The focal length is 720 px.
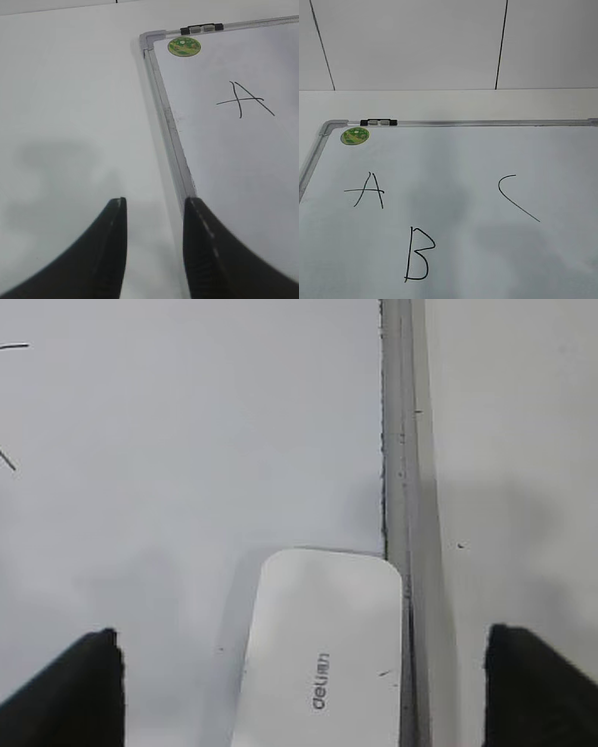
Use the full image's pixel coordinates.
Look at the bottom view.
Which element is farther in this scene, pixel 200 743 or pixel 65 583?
pixel 65 583

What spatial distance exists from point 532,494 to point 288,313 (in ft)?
0.635

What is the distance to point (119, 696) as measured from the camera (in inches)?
4.66

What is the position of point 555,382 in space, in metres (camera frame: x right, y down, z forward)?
(0.156, -0.086, 0.440)

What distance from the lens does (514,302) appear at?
1.581ft

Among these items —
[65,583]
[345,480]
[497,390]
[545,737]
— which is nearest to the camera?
[545,737]

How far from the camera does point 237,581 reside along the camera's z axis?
1.159 ft

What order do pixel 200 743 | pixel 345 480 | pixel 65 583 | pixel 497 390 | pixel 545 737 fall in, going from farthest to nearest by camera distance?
pixel 497 390 → pixel 345 480 → pixel 65 583 → pixel 200 743 → pixel 545 737

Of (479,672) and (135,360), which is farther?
(135,360)

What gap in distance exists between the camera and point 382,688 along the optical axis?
290 mm

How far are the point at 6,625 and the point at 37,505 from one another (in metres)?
0.068

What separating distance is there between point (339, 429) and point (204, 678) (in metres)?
0.164

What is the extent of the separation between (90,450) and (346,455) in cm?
13.9

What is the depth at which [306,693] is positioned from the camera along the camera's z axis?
11.31 inches

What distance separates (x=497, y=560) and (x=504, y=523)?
0.078ft

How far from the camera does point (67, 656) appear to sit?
0.107 metres

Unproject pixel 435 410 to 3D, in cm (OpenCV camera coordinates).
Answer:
(8.0, -6.6, 42.4)

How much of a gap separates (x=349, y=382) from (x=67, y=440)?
165 mm

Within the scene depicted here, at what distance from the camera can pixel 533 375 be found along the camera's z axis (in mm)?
442

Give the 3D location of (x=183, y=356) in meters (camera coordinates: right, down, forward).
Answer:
(-0.070, -0.102, 0.441)

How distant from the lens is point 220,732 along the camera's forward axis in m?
0.310

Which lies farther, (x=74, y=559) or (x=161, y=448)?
(x=161, y=448)

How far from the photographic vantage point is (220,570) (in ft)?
1.169
